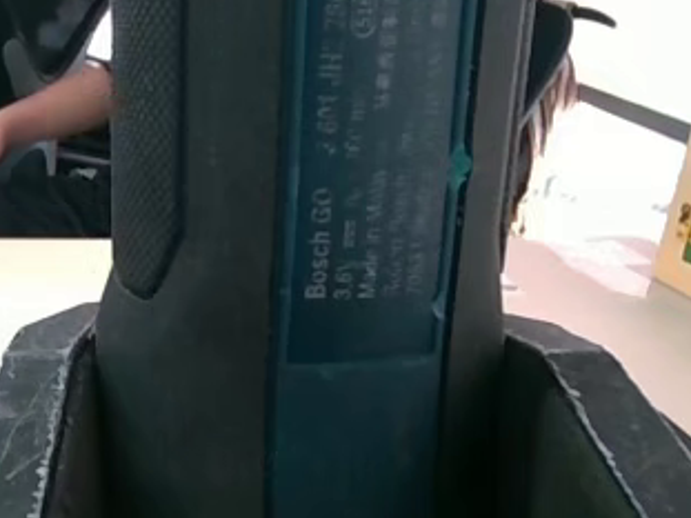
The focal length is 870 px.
1. Based on this photo, what's the distance between the point at (183,343) and the electric screwdriver near (312,150), in cm?
1.9
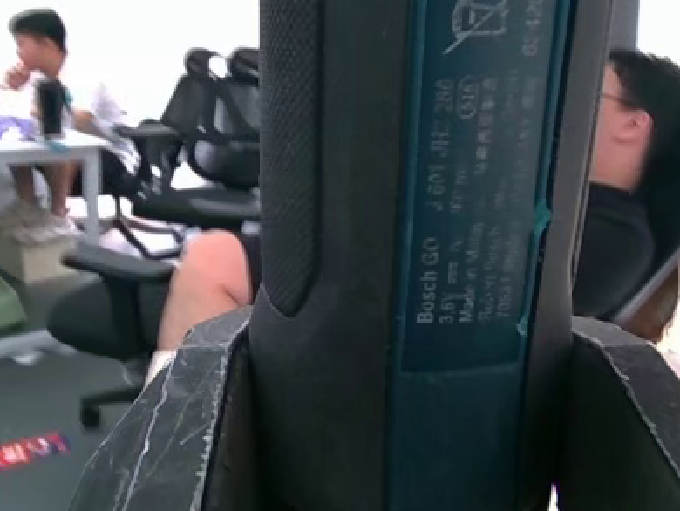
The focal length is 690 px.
2. Based on this photo, what's the distance between the point at (389,395) and the electric screwdriver near (421,185), in cm?
2.2
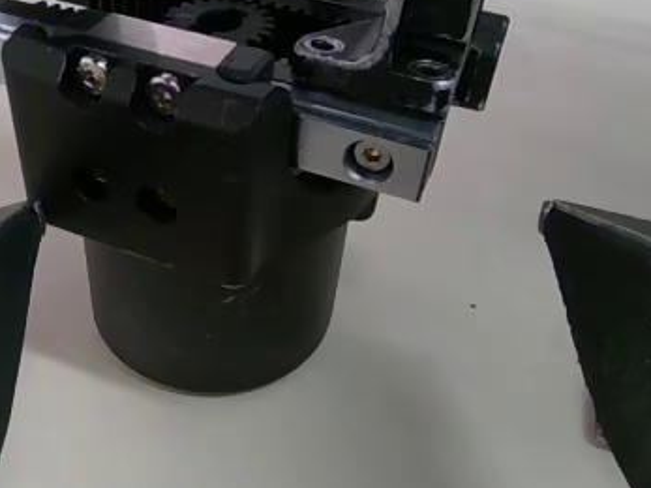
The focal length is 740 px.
3. Based on this photo, what's the distance between the point at (321,301) and the silver screw near (364,156), in cm?
4.6
